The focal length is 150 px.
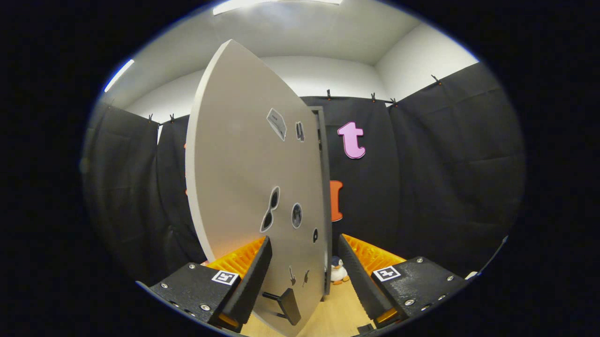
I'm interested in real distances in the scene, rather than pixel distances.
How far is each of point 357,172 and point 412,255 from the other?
33.52 inches

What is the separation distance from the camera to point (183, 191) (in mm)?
867

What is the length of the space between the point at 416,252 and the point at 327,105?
1.424 m

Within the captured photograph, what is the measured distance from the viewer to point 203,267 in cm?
6.5

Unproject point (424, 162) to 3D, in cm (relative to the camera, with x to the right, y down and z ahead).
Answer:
(79.7, -9.1, 78.1)

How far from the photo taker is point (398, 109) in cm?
95.3

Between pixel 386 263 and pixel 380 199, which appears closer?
pixel 386 263

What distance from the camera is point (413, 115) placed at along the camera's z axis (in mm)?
826

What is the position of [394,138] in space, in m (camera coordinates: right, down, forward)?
(0.703, -0.322, 1.010)

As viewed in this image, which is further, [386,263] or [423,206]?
[423,206]

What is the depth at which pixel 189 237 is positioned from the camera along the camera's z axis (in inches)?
32.47

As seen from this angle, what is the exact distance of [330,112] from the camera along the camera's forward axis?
41.38 inches

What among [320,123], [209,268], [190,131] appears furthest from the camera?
[320,123]

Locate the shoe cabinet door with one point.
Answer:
(253, 187)

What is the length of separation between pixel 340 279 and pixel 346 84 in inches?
71.54

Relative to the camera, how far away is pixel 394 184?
0.974 meters

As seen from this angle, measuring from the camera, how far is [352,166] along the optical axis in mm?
1022

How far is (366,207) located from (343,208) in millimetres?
161
